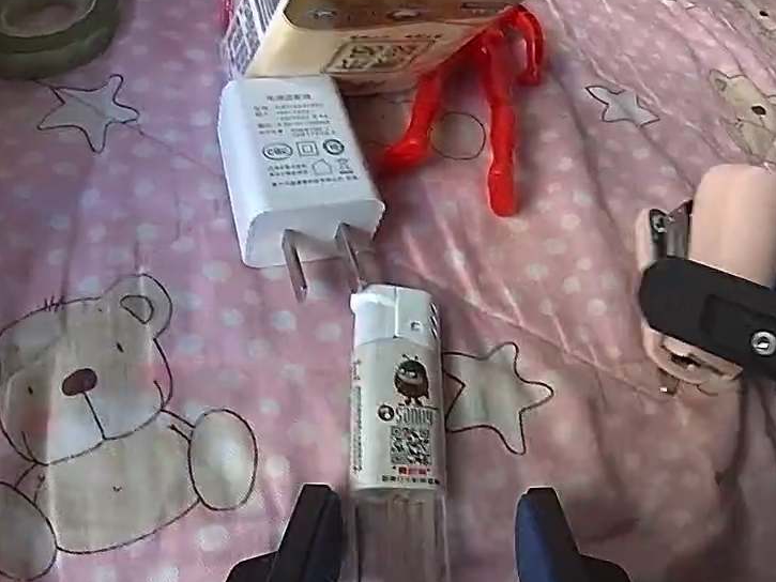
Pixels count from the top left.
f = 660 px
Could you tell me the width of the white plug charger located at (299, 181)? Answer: Something like 3.1 cm.
